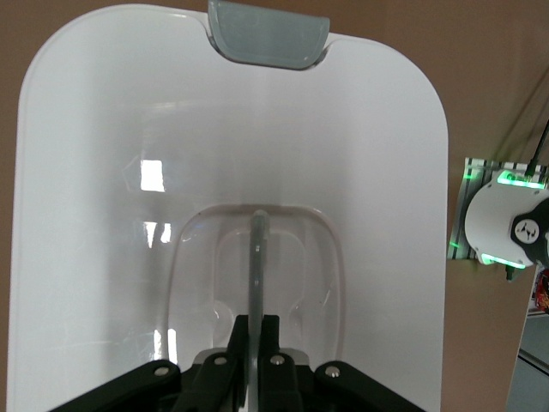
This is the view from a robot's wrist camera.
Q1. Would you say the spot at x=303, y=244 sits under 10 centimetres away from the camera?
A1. Nope

